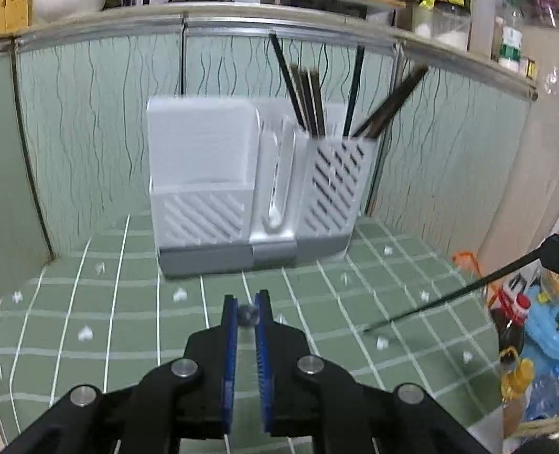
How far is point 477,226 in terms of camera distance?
0.824 metres

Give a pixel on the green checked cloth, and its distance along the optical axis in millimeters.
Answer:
[139,331], 277 millimeters

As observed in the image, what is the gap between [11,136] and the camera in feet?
1.895

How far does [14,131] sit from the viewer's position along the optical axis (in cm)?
58.5

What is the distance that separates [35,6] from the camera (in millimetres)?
448

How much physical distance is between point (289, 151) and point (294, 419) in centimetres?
27.5

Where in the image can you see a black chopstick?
(246, 314)

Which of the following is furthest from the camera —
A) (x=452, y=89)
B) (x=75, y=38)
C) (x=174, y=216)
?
(x=452, y=89)

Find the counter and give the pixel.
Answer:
[208,11]

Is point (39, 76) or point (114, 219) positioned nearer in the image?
point (39, 76)

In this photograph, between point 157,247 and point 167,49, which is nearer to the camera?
point 157,247

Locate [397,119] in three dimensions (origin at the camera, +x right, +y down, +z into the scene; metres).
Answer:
(0.264, -0.233, 0.652)

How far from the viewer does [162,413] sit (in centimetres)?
6.0

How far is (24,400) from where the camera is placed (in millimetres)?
179

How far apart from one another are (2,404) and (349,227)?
43.3 centimetres

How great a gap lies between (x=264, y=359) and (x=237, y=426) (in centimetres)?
18.0

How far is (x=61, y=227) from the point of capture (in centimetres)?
77.9

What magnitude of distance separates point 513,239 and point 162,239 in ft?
2.924

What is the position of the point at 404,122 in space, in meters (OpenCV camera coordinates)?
(0.282, -0.229, 0.656)

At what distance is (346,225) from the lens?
39.0cm
